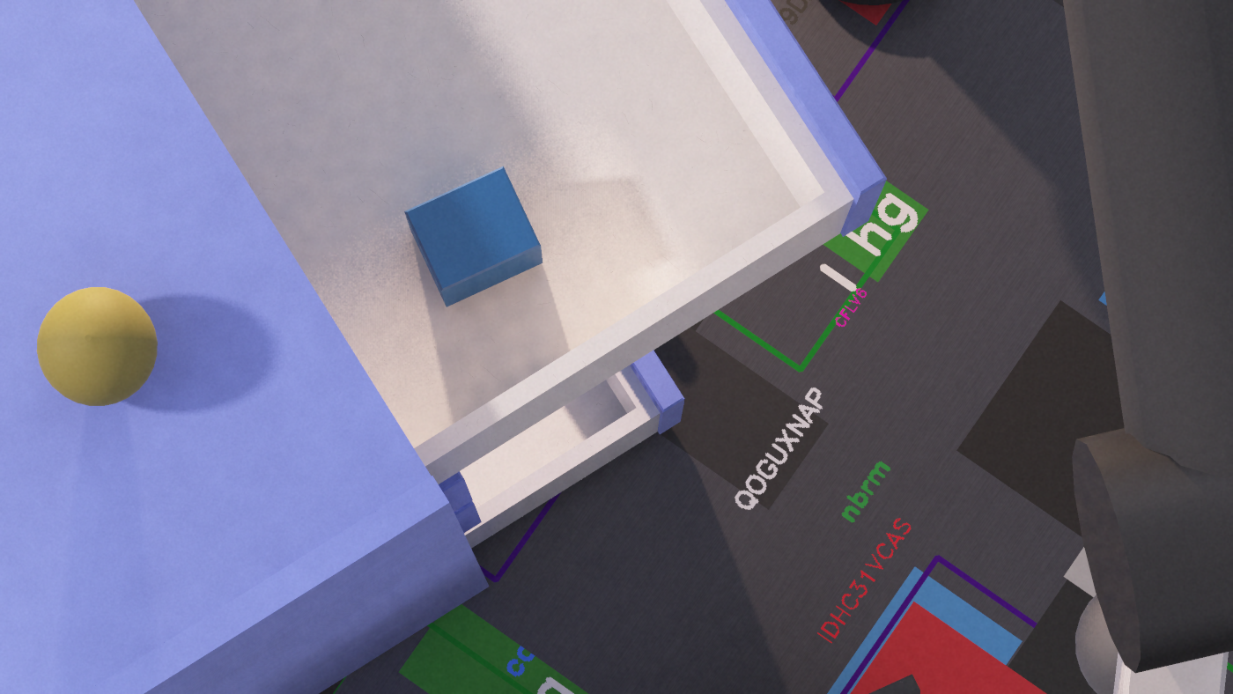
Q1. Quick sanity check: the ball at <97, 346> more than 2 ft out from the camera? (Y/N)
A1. Y

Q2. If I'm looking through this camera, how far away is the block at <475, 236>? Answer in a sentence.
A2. The depth at the block at <475, 236> is 4.2 ft.

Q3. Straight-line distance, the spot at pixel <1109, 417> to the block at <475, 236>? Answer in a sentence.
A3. The direct distance between the spot at pixel <1109, 417> and the block at <475, 236> works out to 1.6 ft.

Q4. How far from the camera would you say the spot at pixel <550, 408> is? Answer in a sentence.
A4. The spot at pixel <550, 408> has a depth from the camera of 4.3 ft.

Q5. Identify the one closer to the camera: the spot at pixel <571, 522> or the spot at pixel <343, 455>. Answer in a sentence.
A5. Checking the spot at pixel <571, 522> against the spot at pixel <343, 455>, the one with less depth is the spot at pixel <343, 455>.

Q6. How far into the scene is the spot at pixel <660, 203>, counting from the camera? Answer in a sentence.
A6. The spot at pixel <660, 203> appears at a camera distance of 4.4 ft.

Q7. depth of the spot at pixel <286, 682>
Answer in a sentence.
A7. The distance from the camera to the spot at pixel <286, 682> comes out to 4.9 ft.

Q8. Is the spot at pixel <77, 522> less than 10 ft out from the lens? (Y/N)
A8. Y

